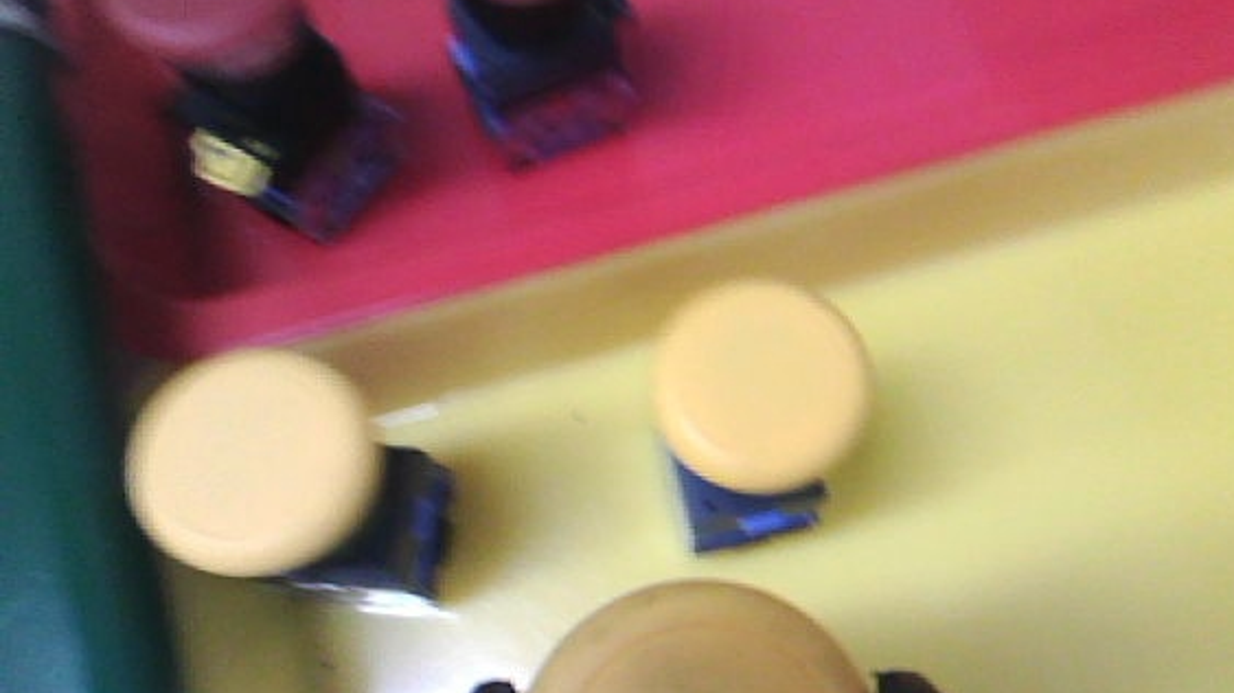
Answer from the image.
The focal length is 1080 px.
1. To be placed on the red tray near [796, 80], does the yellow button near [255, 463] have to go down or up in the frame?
Up
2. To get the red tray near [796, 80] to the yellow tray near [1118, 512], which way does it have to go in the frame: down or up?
Down
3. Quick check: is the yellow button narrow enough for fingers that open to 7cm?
Yes
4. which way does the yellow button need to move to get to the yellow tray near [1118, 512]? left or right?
Right
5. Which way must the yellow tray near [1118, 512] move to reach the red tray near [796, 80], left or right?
Left
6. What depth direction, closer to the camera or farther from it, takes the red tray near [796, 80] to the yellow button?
Closer
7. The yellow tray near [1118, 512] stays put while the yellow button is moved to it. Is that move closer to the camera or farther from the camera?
Farther
